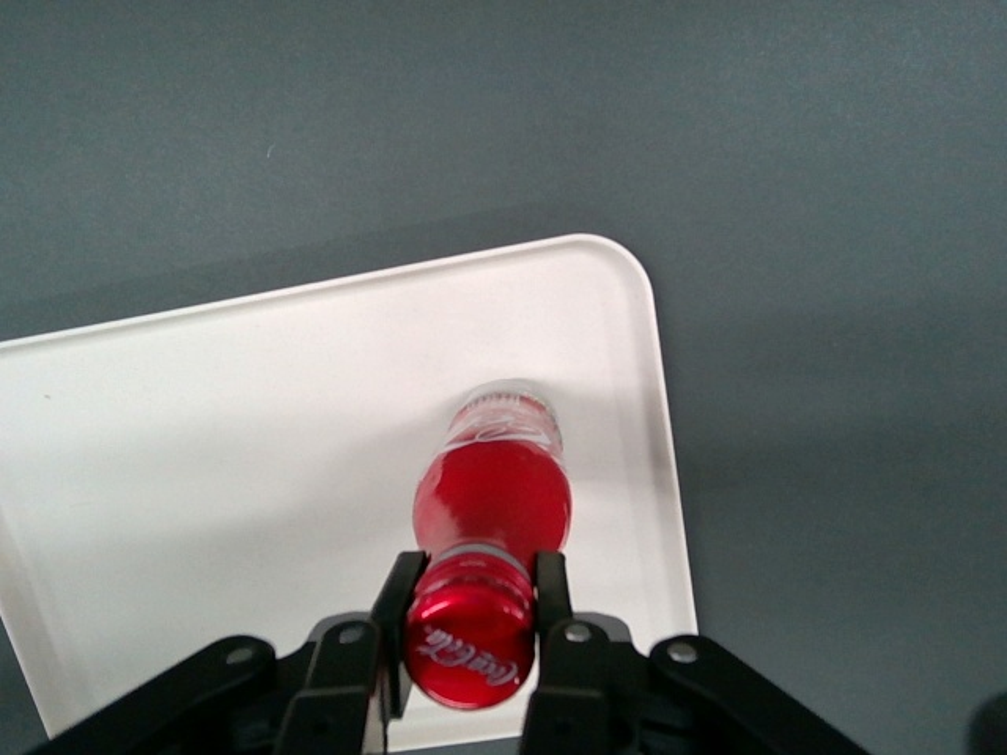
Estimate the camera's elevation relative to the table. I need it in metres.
0.303m
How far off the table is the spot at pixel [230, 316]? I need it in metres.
0.000m
